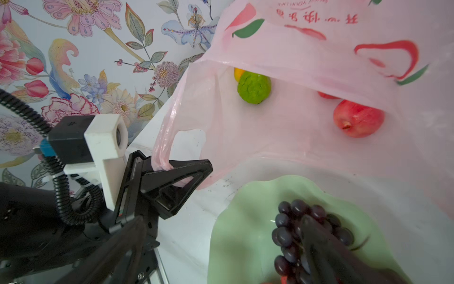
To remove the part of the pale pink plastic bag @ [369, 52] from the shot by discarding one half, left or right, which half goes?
right
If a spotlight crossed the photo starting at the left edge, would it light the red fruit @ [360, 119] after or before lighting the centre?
after
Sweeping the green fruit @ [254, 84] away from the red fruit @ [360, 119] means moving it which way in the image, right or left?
left
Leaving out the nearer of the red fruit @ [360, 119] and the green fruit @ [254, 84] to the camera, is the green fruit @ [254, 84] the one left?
yes
